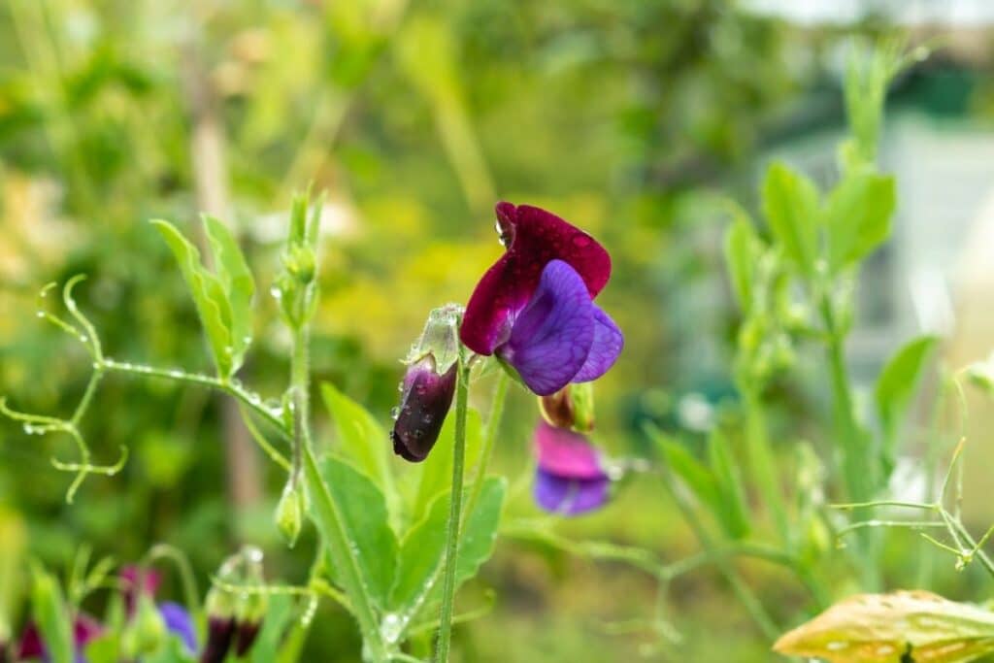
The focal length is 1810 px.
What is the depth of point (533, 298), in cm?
34.3
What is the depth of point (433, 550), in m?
0.380
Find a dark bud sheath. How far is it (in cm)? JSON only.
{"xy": [422, 409], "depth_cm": 33.1}
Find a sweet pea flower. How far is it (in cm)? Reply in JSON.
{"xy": [543, 302], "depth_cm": 34.1}
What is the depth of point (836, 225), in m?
0.459
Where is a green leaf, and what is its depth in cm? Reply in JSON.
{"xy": [204, 295], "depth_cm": 36.7}
